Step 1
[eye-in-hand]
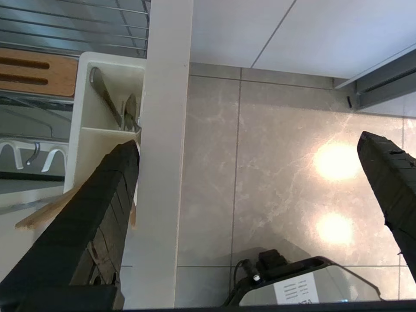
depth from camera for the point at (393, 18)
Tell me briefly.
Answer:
The depth is 0.493 m.
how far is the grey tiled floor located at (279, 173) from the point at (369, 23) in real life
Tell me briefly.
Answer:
Straight line: 0.486 m.
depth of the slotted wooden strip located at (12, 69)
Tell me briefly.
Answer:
Depth: 0.331 m.
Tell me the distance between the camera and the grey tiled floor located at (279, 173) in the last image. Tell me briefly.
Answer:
I'd estimate 0.879 m.
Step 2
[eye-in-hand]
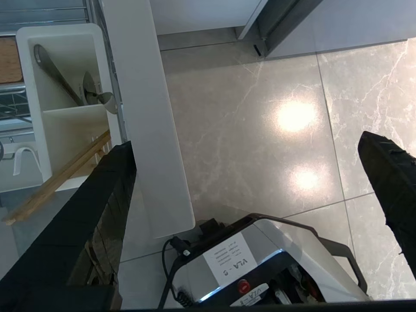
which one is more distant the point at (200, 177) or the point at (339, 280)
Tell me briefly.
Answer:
Looks like the point at (200, 177).
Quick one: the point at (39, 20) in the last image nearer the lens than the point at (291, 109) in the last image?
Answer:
yes
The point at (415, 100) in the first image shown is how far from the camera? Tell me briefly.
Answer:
It's about 0.727 m away.
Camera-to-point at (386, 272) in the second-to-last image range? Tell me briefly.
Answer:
It's roughly 0.913 m from the lens.
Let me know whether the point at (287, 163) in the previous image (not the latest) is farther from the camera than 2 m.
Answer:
no
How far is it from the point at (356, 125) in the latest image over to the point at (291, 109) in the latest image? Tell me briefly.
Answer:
0.249 m
